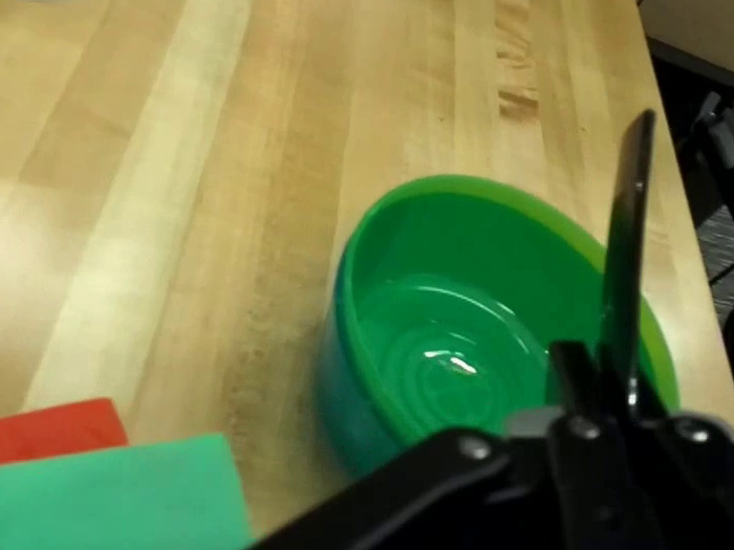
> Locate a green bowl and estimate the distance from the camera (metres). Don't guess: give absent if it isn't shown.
(447, 344), 0.283 m
